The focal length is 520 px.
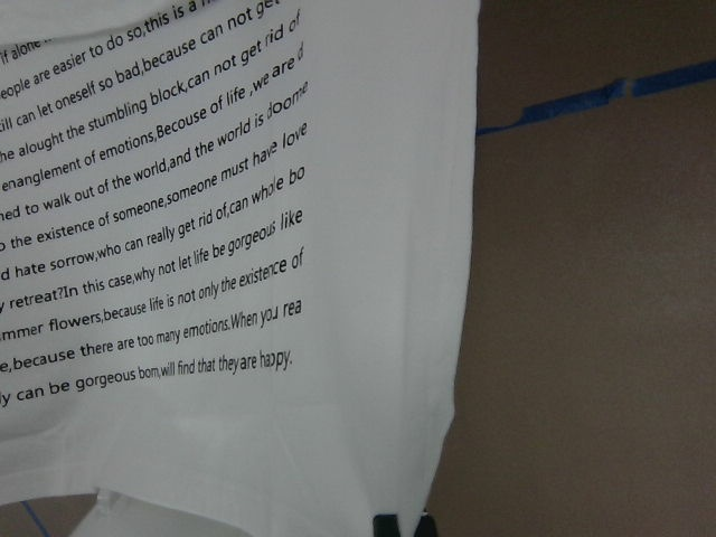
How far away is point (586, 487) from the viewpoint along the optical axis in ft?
1.270

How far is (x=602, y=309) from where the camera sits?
33.9 cm

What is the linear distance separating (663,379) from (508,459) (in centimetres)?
12.6

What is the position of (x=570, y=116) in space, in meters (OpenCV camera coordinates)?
(0.124, -0.088, 0.304)

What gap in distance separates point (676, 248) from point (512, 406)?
153 millimetres

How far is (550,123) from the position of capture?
308mm

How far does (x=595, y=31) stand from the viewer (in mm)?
283

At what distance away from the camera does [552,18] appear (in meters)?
0.286

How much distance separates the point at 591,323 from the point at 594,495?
5.60 inches

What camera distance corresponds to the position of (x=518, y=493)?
40.7 centimetres

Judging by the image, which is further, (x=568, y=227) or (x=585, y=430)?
(x=585, y=430)

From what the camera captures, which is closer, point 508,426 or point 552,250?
point 552,250

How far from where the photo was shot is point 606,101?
295 millimetres

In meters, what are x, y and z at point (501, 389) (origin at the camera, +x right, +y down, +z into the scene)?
(0.103, 0.089, 0.376)

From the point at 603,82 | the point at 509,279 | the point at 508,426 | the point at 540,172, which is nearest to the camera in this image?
the point at 603,82

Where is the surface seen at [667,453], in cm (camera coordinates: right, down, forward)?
(21.4, 13.0, 35.9)

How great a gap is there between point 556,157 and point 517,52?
2.60 inches

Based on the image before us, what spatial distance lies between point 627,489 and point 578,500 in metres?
0.036

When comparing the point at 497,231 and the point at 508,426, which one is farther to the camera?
the point at 508,426

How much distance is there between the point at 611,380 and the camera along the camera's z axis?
353 millimetres

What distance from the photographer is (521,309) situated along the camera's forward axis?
353mm

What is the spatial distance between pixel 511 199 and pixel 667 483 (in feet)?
0.771

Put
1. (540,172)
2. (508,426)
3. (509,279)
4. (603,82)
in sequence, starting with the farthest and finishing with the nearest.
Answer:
1. (508,426)
2. (509,279)
3. (540,172)
4. (603,82)
